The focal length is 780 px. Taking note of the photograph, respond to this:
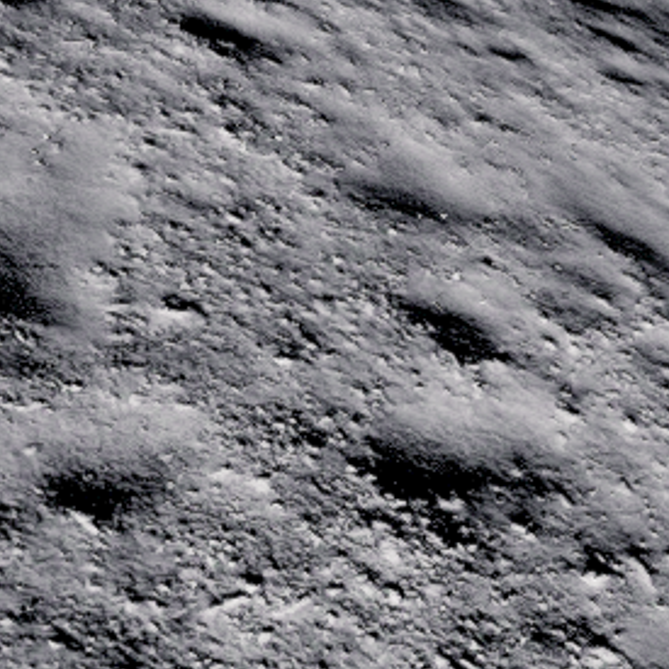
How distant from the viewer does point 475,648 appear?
2.97 metres

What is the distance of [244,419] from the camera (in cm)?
355

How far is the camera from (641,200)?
5.89m

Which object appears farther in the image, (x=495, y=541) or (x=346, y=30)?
(x=346, y=30)

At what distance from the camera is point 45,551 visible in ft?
9.69

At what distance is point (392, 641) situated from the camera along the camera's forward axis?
293cm

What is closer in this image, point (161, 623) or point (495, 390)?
point (161, 623)

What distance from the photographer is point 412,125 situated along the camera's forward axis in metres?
5.84

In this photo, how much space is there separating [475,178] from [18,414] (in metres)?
3.45

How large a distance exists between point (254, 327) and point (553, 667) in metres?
2.10

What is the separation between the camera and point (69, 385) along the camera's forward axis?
138 inches

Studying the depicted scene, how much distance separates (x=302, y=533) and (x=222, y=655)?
1.89ft

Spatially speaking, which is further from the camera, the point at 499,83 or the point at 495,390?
the point at 499,83

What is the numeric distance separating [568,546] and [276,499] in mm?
1323

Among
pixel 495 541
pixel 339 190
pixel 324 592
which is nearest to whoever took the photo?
pixel 324 592

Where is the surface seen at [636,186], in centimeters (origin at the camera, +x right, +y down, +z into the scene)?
(246, -120, 604)

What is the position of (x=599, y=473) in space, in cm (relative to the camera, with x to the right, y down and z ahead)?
(135, 70, 375)

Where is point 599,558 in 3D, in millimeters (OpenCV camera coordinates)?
(1217, 1022, 3381)

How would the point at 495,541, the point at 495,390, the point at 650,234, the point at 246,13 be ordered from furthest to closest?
the point at 246,13 > the point at 650,234 > the point at 495,390 > the point at 495,541

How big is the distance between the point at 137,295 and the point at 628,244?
11.1 feet

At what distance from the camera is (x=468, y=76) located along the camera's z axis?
6706 millimetres

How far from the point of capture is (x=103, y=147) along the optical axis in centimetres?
476

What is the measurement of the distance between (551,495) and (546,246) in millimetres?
2066
